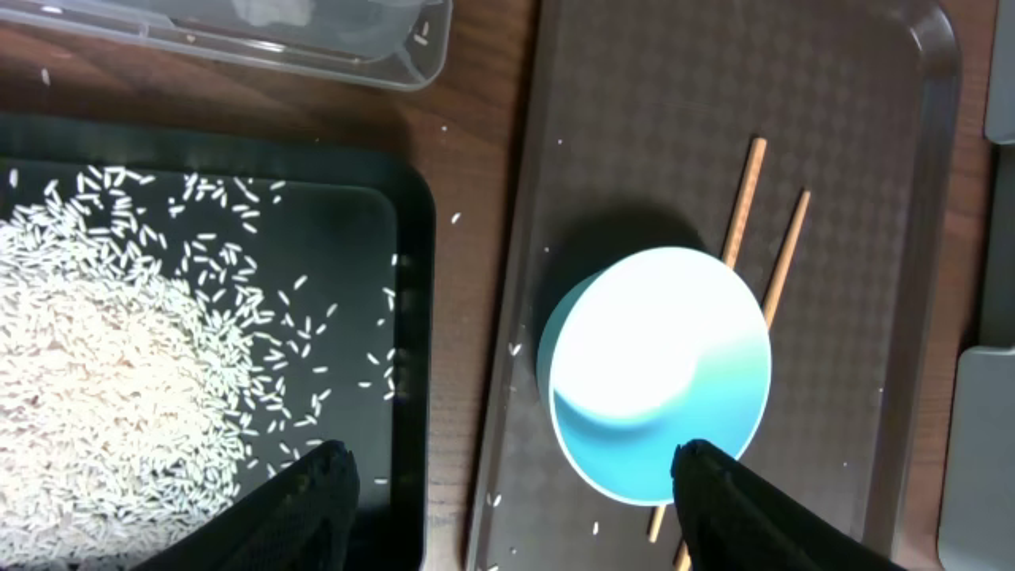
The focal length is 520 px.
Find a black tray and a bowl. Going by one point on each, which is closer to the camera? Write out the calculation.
Black tray: pixel (351, 216), depth ≈ 23.1 cm
Bowl: pixel (654, 359), depth ≈ 28.2 cm
Comparison: 23.1 < 28.2
Closer: black tray
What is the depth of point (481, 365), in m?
0.259
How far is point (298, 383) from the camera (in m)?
0.228
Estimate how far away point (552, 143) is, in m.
0.262
